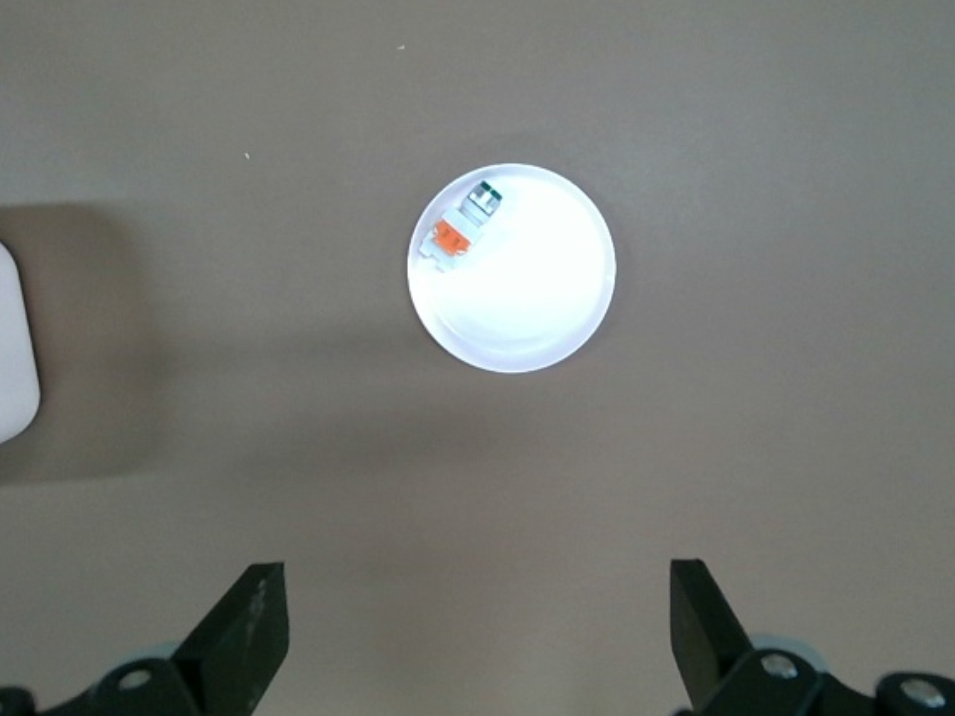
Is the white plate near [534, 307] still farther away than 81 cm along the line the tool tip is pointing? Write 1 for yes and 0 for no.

0

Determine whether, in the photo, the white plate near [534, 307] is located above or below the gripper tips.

above

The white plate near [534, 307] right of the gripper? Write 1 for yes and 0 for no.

1

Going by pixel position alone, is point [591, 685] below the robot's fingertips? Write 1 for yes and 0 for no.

1

